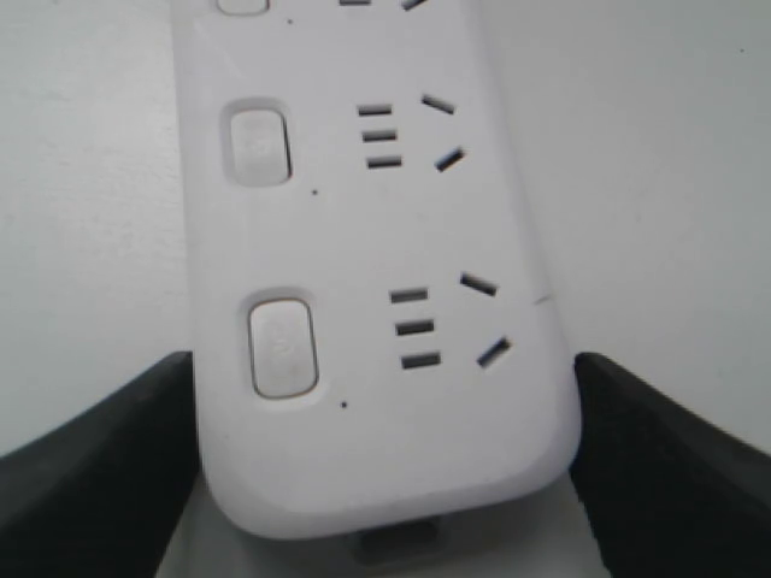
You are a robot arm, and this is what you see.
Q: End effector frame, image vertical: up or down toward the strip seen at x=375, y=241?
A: up
